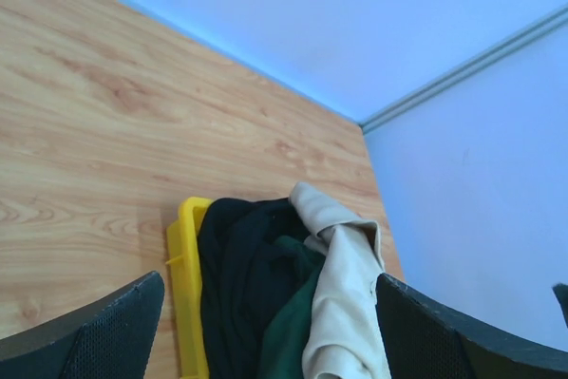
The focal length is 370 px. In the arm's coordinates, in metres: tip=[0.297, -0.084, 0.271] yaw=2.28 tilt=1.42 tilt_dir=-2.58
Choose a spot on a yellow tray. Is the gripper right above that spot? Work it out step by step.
Yellow tray: pixel (184, 266)
Spot straight below the gripper: (57, 359)
Offset right in the picture: about 0.087 m
Offset up in the picture: about 0.100 m
Picture right, in the arm's axes = (cos(yaw), sin(yaw)) = (cos(2.28), sin(2.28)) = (-0.651, 0.759)
Picture up, in the arm's axes = (-sin(yaw), cos(yaw)) = (-0.759, -0.651)
Move = offset right * picture right + offset up * picture up = 0.087 * (-0.651, 0.759) + 0.100 * (-0.759, -0.651) = (-0.133, 0.001) m
New position = tip + move = (0.297, -0.084) + (-0.133, 0.001) = (0.164, -0.083) m
Length of the move = sqrt((-0.133)^2 + 0.001^2) = 0.133 m
Lined up (within 0.02 m)? 0.133 >= 0.02, so no
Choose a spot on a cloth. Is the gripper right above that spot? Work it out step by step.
Cloth: pixel (343, 356)
Spot straight below the gripper: (57, 359)
Offset right in the picture: about 0.150 m
Offset up in the picture: about -0.001 m
Picture right, in the arm's axes = (cos(yaw), sin(yaw)) = (cos(2.28), sin(2.28)) = (-0.651, 0.759)
Picture up, in the arm's axes = (-sin(yaw), cos(yaw)) = (-0.759, -0.651)
Move = offset right * picture right + offset up * picture up = 0.150 * (-0.651, 0.759) + (-0.001) * (-0.759, -0.651) = (-0.097, 0.115) m
New position = tip + move = (0.297, -0.084) + (-0.097, 0.115) = (0.200, 0.031) m
Length of the move = sqrt((-0.097)^2 + 0.115^2) = 0.150 m
Lined up (within 0.02 m)? 0.150 >= 0.02, so no
